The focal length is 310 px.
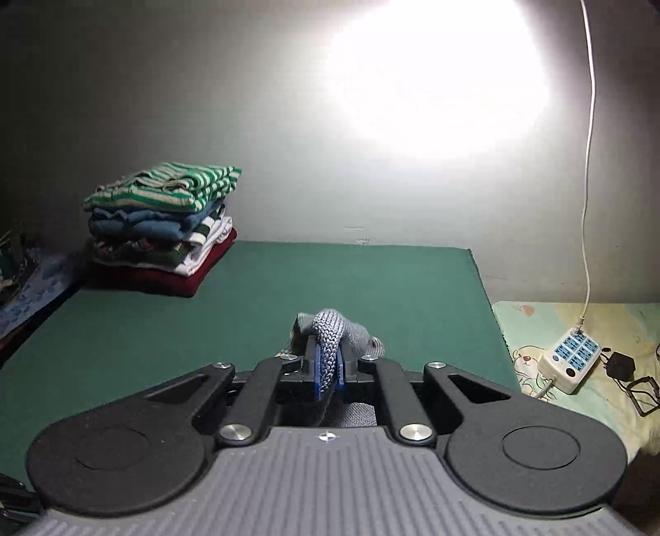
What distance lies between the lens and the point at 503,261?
0.624 meters

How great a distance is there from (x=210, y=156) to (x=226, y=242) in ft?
0.627

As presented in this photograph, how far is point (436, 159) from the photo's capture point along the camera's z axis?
1.797ft

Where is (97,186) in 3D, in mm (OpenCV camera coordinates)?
(-643, -227, 649)

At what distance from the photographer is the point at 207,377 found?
81mm

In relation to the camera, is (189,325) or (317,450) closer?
(317,450)

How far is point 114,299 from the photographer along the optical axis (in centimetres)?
46.7

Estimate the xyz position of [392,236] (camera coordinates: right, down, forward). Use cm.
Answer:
(13.1, -6.8, 63.4)

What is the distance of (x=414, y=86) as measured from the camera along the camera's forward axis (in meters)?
0.486

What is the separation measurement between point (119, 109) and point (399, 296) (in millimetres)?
762

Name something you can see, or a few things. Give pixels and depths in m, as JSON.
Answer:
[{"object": "back wall", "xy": [206, 103], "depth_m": 0.538}]

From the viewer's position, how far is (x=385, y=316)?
43.6 cm

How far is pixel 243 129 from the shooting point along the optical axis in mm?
561

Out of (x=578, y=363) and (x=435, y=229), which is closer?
(x=578, y=363)

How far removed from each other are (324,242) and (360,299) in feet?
0.723

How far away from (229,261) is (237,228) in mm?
113

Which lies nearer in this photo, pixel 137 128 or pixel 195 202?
pixel 195 202

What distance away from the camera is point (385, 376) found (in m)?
0.086
